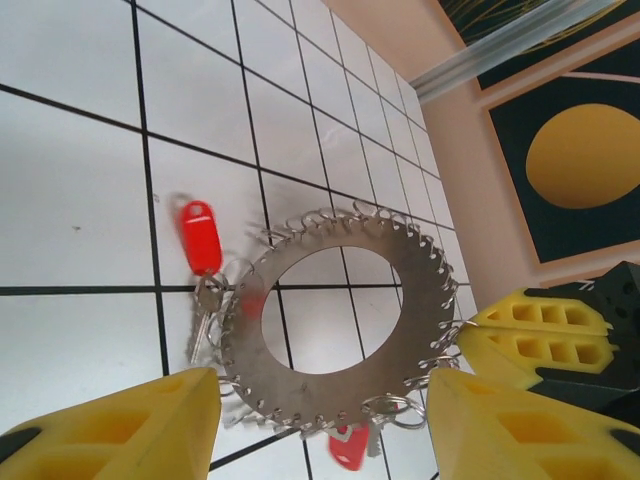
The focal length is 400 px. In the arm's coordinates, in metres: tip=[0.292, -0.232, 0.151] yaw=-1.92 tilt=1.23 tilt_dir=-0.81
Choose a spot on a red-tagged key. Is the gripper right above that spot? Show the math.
Red-tagged key: at (198, 227)
Where the gripper would land: (64, 425)
Gap right in the picture: about 0.036 m
Gap up in the picture: about 0.114 m
Picture right, in the arm's axes = (cos(yaw), sin(yaw)) = (cos(-1.92), sin(-1.92)) = (-0.342, -0.940)
Picture up, in the arm's axes = (-sin(yaw), cos(yaw)) = (0.940, -0.342)
Move = gap right * picture right + gap up * picture up = 0.036 * (-0.342, -0.940) + 0.114 * (0.940, -0.342) = (0.095, -0.073) m
Target = tip + move = (0.292, -0.232) + (0.095, -0.073) = (0.387, -0.305) m
Distance to move = sqrt(0.095^2 + (-0.073)^2) = 0.120 m
Lined up (within 0.02 m)? 0.120 >= 0.02, so no
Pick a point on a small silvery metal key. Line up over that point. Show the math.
Small silvery metal key: at (210, 290)
Where the gripper would land: (64, 425)
Gap right in the picture: about 0.059 m
Gap up in the picture: about 0.083 m
Picture right, in the arm's axes = (cos(yaw), sin(yaw)) = (cos(-1.92), sin(-1.92)) = (-0.342, -0.940)
Picture up, in the arm's axes = (-sin(yaw), cos(yaw)) = (0.940, -0.342)
Move = gap right * picture right + gap up * picture up = 0.059 * (-0.342, -0.940) + 0.083 * (0.940, -0.342) = (0.058, -0.084) m
Target = tip + move = (0.292, -0.232) + (0.058, -0.084) = (0.350, -0.316) m
Distance to move = sqrt(0.058^2 + (-0.084)^2) = 0.102 m
Lined up to begin with (within 0.02 m)? 0.102 >= 0.02, so no
